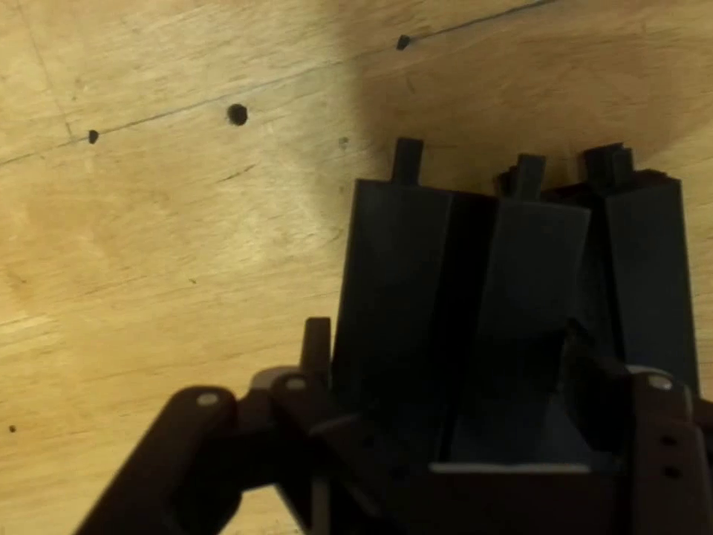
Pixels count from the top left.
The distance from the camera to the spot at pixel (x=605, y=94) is 227 mm.
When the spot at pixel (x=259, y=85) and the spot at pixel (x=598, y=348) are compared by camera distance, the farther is the spot at pixel (x=259, y=85).
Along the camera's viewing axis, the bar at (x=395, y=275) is 151 mm out.
